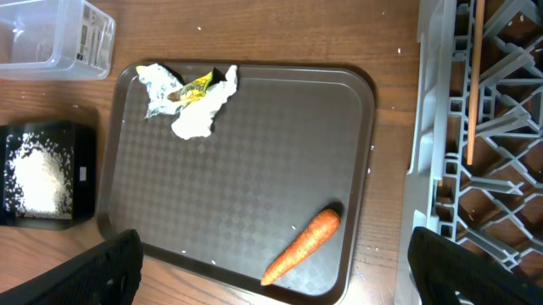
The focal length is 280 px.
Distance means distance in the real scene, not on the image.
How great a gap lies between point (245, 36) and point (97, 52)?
0.26 metres

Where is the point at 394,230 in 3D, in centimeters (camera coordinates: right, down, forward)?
(14.6, 9.2, 31.8)

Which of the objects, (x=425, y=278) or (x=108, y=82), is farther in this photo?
(x=108, y=82)

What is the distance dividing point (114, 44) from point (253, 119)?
0.31m

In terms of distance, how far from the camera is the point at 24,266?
0.53 meters

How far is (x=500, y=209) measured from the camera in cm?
27.9

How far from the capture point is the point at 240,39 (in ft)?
1.31

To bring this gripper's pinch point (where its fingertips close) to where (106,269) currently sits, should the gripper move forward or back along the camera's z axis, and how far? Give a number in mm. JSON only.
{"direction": "back", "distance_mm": 19}

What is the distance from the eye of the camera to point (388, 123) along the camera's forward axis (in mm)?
328

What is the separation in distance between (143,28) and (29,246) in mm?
475

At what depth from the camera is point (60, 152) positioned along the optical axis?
0.51 meters

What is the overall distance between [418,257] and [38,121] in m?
0.69

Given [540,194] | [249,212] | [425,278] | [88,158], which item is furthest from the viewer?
[88,158]

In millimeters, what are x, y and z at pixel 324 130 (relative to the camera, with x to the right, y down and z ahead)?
(71, -26, 352)

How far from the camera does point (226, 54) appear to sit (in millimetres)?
407

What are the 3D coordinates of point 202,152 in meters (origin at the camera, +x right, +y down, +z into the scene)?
(-0.099, 0.001, 0.410)

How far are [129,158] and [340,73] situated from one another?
1.178 feet

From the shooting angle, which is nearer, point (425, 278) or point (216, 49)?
point (425, 278)

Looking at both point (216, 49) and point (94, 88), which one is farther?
point (94, 88)

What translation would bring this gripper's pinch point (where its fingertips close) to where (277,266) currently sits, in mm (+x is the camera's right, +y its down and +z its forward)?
(10, 108, 245)

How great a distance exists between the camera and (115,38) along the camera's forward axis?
48.6 centimetres

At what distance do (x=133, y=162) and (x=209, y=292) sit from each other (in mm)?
239

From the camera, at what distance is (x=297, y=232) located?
0.36m

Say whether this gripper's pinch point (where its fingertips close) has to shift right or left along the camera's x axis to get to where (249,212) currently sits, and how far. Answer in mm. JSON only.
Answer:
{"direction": "left", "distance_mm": 26}

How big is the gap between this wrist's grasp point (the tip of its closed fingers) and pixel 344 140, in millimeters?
269

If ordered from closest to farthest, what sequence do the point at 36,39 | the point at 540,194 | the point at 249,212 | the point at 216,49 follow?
1. the point at 540,194
2. the point at 249,212
3. the point at 216,49
4. the point at 36,39

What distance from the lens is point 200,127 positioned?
389 millimetres
